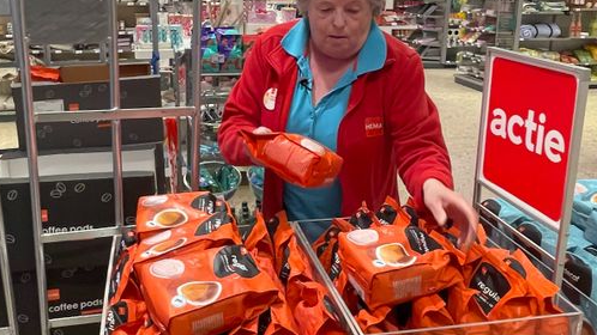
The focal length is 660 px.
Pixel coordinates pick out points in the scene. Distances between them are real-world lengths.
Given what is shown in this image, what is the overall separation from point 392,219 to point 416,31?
12310 mm

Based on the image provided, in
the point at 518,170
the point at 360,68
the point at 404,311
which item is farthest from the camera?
the point at 360,68

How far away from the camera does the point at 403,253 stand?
48.4 inches

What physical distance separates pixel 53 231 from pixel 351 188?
3.22ft

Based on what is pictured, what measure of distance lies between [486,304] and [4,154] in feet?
6.15

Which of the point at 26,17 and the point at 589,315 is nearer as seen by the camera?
the point at 589,315

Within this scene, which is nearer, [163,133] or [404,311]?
[404,311]

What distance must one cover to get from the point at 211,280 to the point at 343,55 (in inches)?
34.7

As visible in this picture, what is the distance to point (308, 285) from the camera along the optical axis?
51.4 inches

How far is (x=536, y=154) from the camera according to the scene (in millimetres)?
1444

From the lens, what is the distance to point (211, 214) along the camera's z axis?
4.89 feet

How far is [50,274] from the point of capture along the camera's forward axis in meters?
2.21

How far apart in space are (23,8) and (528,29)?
10187mm

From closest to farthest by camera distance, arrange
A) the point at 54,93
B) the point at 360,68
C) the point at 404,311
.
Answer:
1. the point at 404,311
2. the point at 360,68
3. the point at 54,93

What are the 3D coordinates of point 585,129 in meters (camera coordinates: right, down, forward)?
(3.59, -0.47, 8.04)

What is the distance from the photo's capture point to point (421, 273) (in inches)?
46.9

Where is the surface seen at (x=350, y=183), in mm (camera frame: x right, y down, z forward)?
(153, 47, 1908)

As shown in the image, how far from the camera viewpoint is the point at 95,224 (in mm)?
2195

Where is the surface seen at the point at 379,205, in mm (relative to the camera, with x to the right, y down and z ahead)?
(249, 115, 2005)

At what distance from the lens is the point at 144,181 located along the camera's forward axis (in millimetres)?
2264

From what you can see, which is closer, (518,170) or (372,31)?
(518,170)

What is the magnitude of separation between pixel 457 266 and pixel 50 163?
1761 mm

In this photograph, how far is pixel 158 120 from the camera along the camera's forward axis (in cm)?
285
